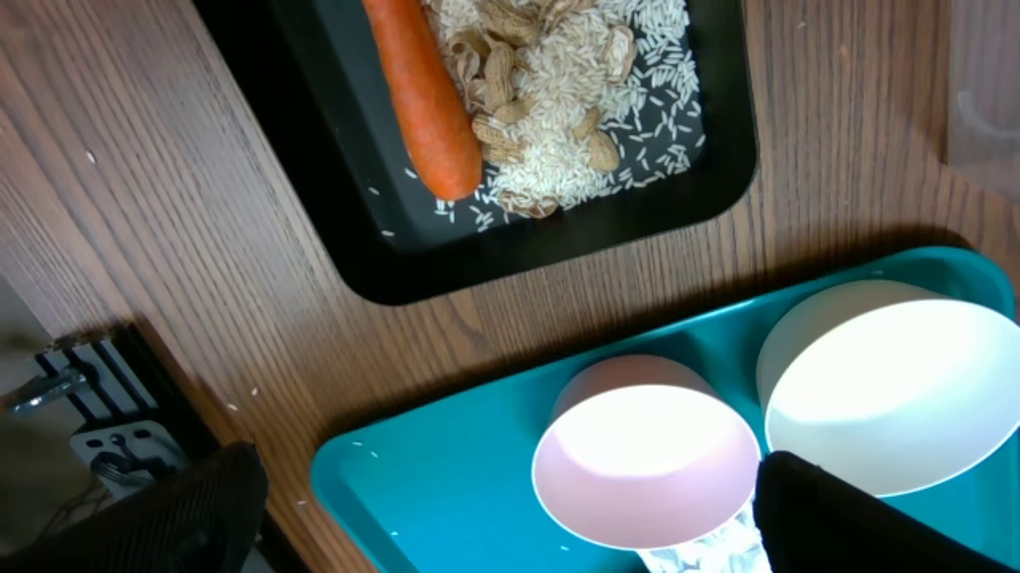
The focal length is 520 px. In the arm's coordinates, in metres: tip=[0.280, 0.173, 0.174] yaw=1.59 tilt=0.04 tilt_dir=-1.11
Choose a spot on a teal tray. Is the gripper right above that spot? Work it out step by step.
Teal tray: pixel (423, 476)
Going straight down, the gripper lands at: (522, 193)
Gap right in the picture ≈ -0.064 m
Gap up in the picture ≈ -0.200 m
Picture right, in the arm's axes = (cos(yaw), sin(yaw)) = (cos(1.59), sin(1.59)) = (-0.019, 1.000)
Picture up, in the arm's axes = (-sin(yaw), cos(yaw)) = (-1.000, -0.019)
Move = gap right · picture right + gap up · picture up = -0.064 · (-0.019, 1.000) + (-0.200) · (-1.000, -0.019) = (0.201, -0.060) m
Goal = tip + move = (0.280, 0.173) + (0.201, -0.060) = (0.481, 0.113) m
Distance to move = √(0.201² + (-0.060)²) = 0.210 m
Lined up (within 0.02 m)? 0.210 ≥ 0.02, so no
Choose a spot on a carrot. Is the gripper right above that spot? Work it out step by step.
Carrot: pixel (434, 120)
Going straight down, the gripper lands at: (522, 193)
Gap right in the picture ≈ -0.037 m
Gap up in the picture ≈ 0.038 m
Picture right, in the arm's axes = (cos(yaw), sin(yaw)) = (cos(1.59), sin(1.59)) = (-0.019, 1.000)
Picture up, in the arm's axes = (-sin(yaw), cos(yaw)) = (-1.000, -0.019)
Move = gap right · picture right + gap up · picture up = -0.037 · (-0.019, 1.000) + 0.038 · (-1.000, -0.019) = (-0.037, -0.038) m
Goal = tip + move = (0.280, 0.173) + (-0.037, -0.038) = (0.243, 0.135) m
Distance to move = √((-0.037)² + (-0.038)²) = 0.053 m
Lined up (within 0.02 m)? 0.053 ≥ 0.02, so no
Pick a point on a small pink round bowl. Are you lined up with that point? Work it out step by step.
Small pink round bowl: pixel (646, 460)
Going straight down, the gripper lands at: (522, 193)
Gap right in the picture ≈ 0.080 m
Gap up in the picture ≈ -0.170 m
Picture right, in the arm's axes = (cos(yaw), sin(yaw)) = (cos(1.59), sin(1.59)) = (-0.019, 1.000)
Picture up, in the arm's axes = (-sin(yaw), cos(yaw)) = (-1.000, -0.019)
Move = gap right · picture right + gap up · picture up = 0.080 · (-0.019, 1.000) + (-0.170) · (-1.000, -0.019) = (0.168, 0.083) m
Goal = tip + move = (0.280, 0.173) + (0.168, 0.083) = (0.448, 0.256) m
Distance to move = √(0.168² + 0.083²) = 0.187 m
Lined up (within 0.02 m)? 0.187 ≥ 0.02, so no
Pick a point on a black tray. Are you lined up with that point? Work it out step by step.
Black tray: pixel (295, 42)
Going straight down, the gripper lands at: (522, 193)
Gap right in the picture ≈ -0.102 m
Gap up in the picture ≈ 0.066 m
Picture right, in the arm's axes = (cos(yaw), sin(yaw)) = (cos(1.59), sin(1.59)) = (-0.019, 1.000)
Picture up, in the arm's axes = (-sin(yaw), cos(yaw)) = (-1.000, -0.019)
Move = gap right · picture right + gap up · picture up = -0.102 · (-0.019, 1.000) + 0.066 · (-1.000, -0.019) = (-0.064, -0.103) m
Goal = tip + move = (0.280, 0.173) + (-0.064, -0.103) = (0.216, 0.070) m
Distance to move = √((-0.064)² + (-0.103)²) = 0.121 m
Lined up (within 0.02 m)? 0.121 ≥ 0.02, so no
